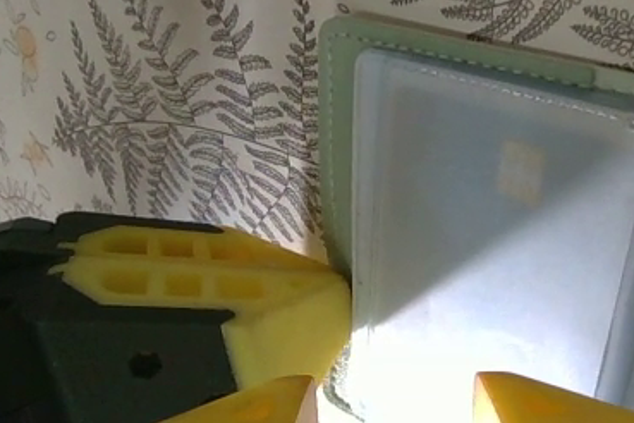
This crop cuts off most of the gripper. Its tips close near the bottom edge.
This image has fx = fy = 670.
Input: In order to align with the sleeve at (x=504, y=238), should the arm translate left or right?
Output: Right.
Input: Forward distance along the gripper's pointing direction, fingertips to the sleeve at (x=504, y=238)?
Output: Around 3.6 cm.
Input: In the tool frame, what's the up-or-down component of the offset to the sleeve at (x=504, y=238) from the tool axis?
Output: 0.5 cm up.
